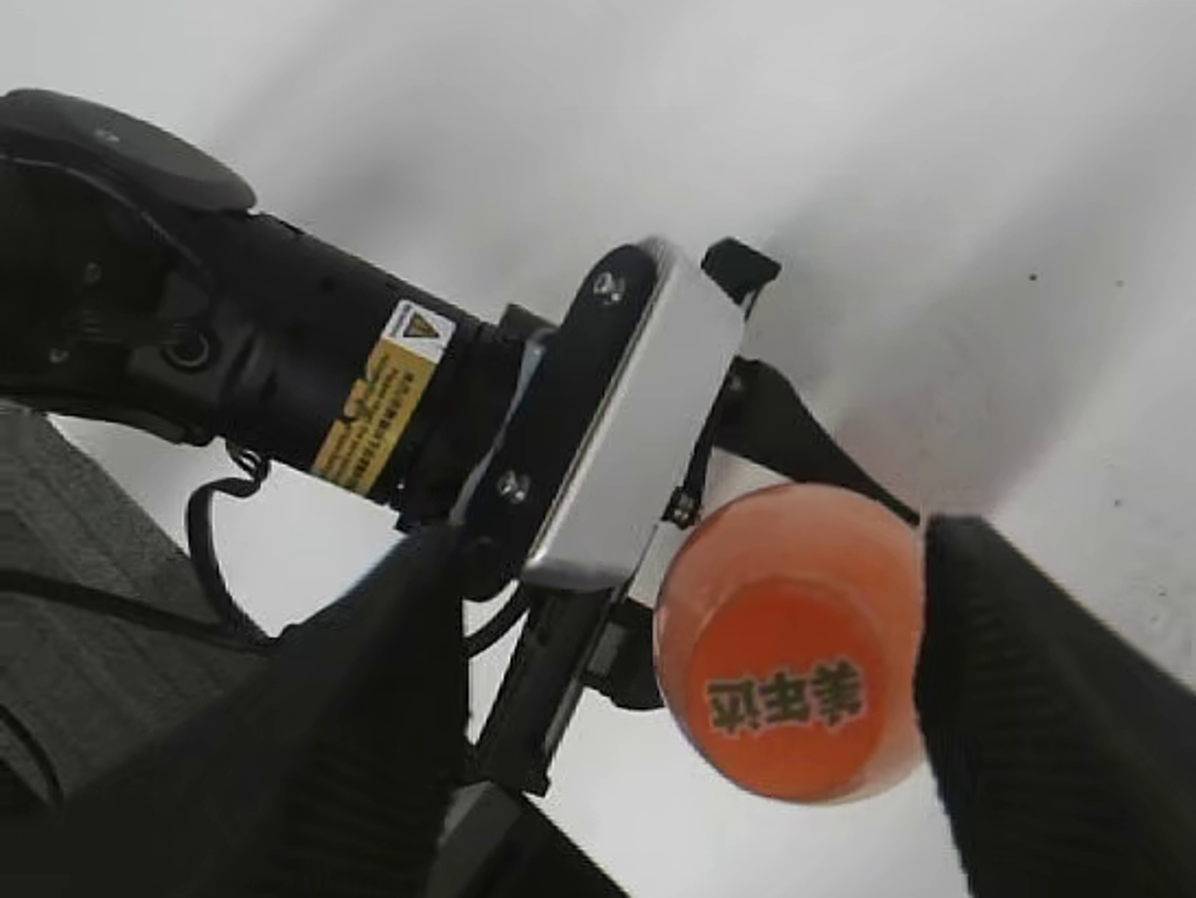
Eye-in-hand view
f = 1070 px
- the label at (382,404) long side: 5cm.
- distance camera to the label at (382,404): 26cm.
